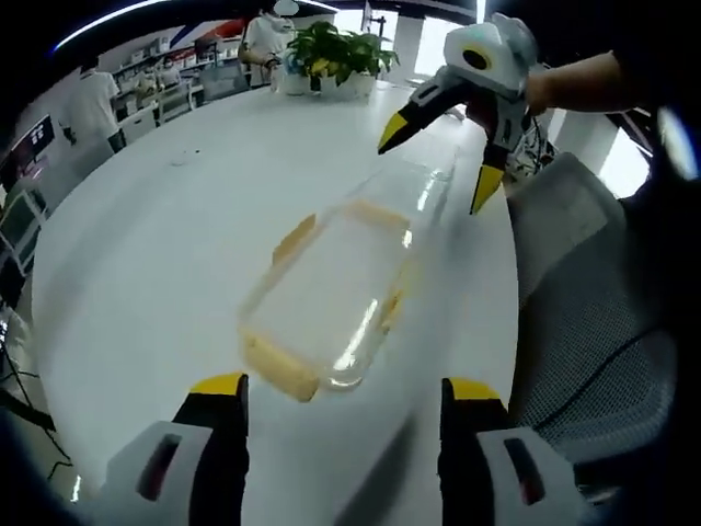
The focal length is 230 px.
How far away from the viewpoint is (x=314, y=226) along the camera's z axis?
24.4 cm

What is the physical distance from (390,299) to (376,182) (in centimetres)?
18.9

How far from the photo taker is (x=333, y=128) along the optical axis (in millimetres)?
449

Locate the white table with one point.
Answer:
(142, 252)

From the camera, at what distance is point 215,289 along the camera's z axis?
187 millimetres

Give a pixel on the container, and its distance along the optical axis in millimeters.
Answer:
(334, 301), 192 millimeters

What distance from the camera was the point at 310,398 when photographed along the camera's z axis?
14.3cm

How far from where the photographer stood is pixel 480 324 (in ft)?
0.61

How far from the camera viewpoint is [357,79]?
599 millimetres

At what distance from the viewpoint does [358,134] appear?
0.44 meters

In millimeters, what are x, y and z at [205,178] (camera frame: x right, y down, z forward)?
(-231, -149, 302)

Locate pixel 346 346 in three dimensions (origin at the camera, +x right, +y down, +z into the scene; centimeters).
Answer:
(-0.1, 5.8, 16.9)

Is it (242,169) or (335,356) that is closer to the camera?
(335,356)

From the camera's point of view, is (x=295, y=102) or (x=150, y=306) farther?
(x=295, y=102)

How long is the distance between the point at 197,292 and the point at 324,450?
172 mm

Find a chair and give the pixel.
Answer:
(592, 330)

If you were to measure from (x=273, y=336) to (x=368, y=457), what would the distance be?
11.5cm

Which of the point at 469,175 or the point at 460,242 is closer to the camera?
the point at 460,242

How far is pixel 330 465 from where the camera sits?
11.4 cm

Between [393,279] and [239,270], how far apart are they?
145mm
